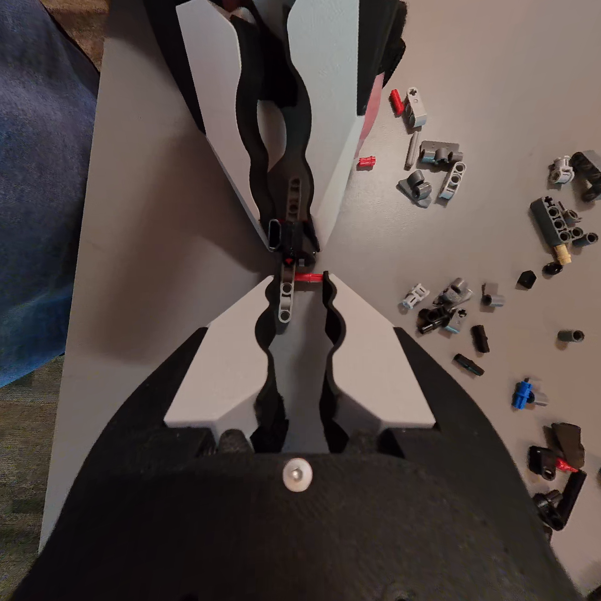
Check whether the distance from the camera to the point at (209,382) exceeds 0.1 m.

No.

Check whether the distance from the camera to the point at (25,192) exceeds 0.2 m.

No.

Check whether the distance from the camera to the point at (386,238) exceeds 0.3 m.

No.

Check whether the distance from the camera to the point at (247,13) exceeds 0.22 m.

No.

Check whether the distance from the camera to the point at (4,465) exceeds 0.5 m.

Yes.

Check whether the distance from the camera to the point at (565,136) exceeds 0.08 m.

Yes.

